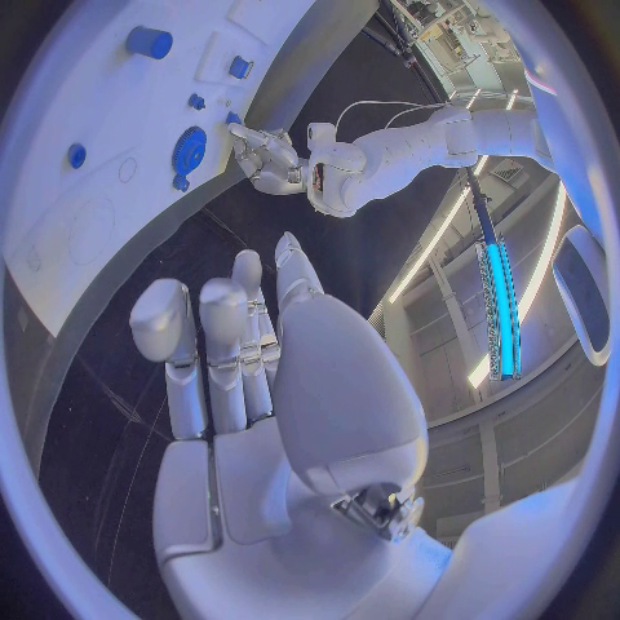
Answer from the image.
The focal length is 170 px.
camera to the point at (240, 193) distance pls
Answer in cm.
Somewhere near 78.5 cm.
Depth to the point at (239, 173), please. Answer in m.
The point at (239, 173) sits about 0.426 m away.
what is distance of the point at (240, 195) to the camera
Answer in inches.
About 31.0 in.
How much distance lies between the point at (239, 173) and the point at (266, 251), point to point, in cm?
That's roughly 53.9 cm.
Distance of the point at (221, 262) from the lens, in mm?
The camera is 770 mm from the point at (221, 262).
